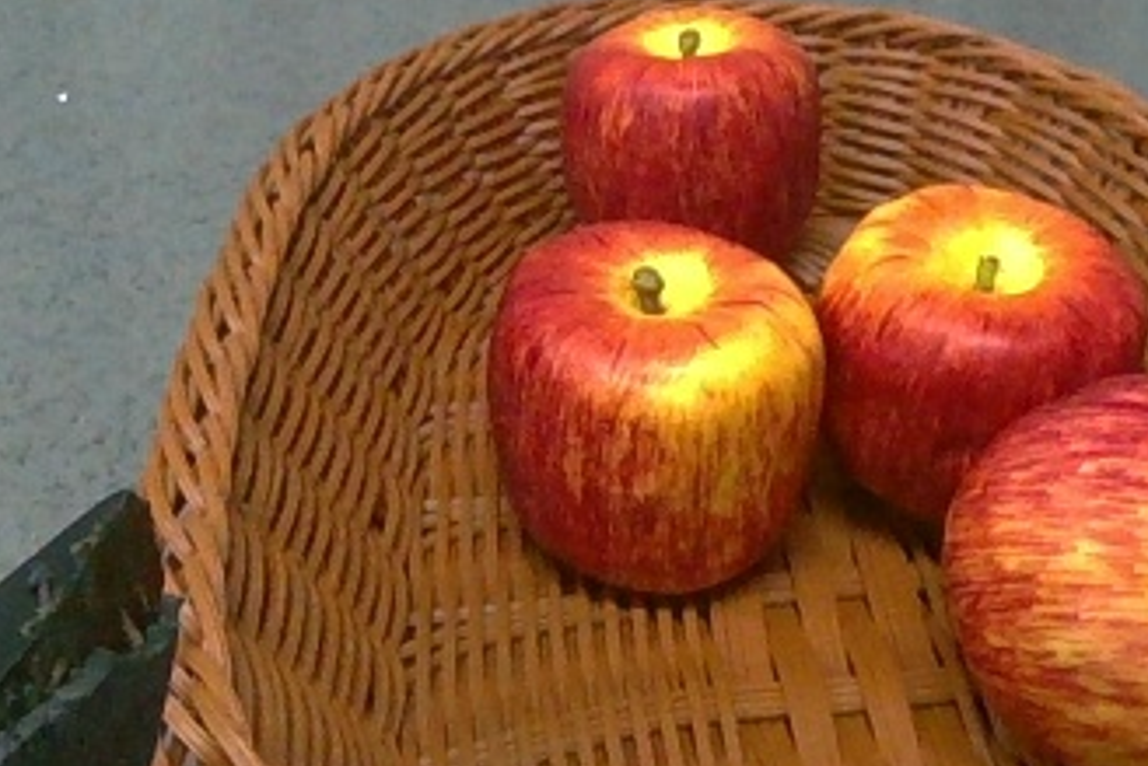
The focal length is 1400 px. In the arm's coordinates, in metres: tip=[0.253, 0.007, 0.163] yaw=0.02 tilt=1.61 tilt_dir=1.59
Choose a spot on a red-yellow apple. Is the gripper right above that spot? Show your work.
Red-yellow apple: pixel (1135, 533)
Where the gripper would land: below the image
Gap right in the image ≈ 0.079 m
Gap up in the image ≈ 0.088 m
Image right, in the arm's axes = (cos(yaw), sin(yaw)) = (cos(0.02), sin(0.02)) = (1.000, 0.020)
Image up, in the arm's axes = (-sin(yaw), cos(yaw)) = (-0.020, 1.000)
Move = gap right × image right + gap up × image up = 0.079 × (1.000, 0.020) + 0.088 × (-0.020, 1.000) = (0.077, 0.090) m
Target = tip + move = (0.253, 0.007) + (0.077, 0.090) = (0.330, 0.097) m
Distance to move = √(0.077² + 0.090²) = 0.118 m
Lined up (within 0.02 m)? 0.118 ≥ 0.02, so no
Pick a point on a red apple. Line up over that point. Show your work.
Red apple: pixel (652, 351)
Where the gripper would land: below the image
Gap right in the image ≈ 0.006 m
Gap up in the image ≈ 0.140 m
Image right, in the arm's axes = (cos(yaw), sin(yaw)) = (cos(0.02), sin(0.02)) = (1.000, 0.020)
Image up, in the arm's axes = (-sin(yaw), cos(yaw)) = (-0.020, 1.000)
Move = gap right × image right + gap up × image up = 0.006 × (1.000, 0.020) + 0.140 × (-0.020, 1.000) = (0.003, 0.140) m
Target = tip + move = (0.253, 0.007) + (0.003, 0.140) = (0.256, 0.147) m
Distance to move = √(0.003² + 0.140²) = 0.140 m
Lined up before moving (within 0.02 m)? 0.140 ≥ 0.02, so no
